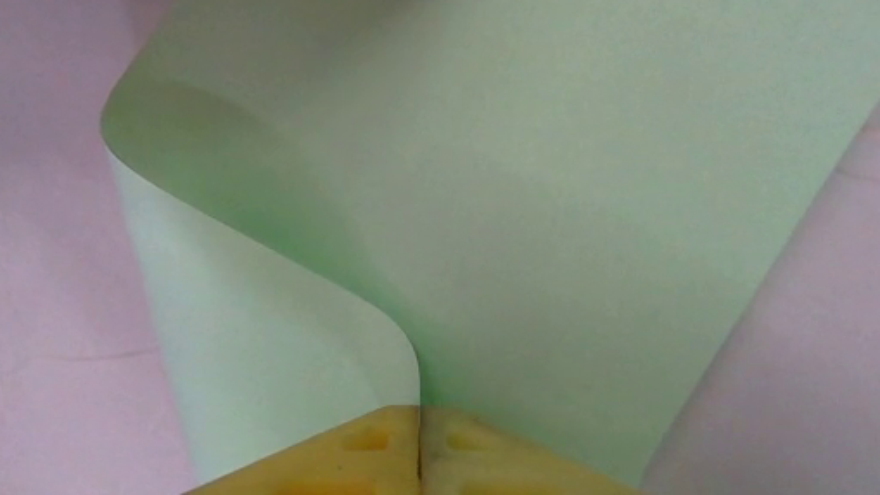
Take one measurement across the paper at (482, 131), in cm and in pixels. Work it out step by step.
True span ≈ 11.6 cm
Opposite edges: (104, 131), (853, 131)
Span in the image = 853 - 104 = 749 px
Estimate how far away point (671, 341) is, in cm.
8.5
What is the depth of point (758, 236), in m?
0.080
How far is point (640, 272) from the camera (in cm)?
8.6
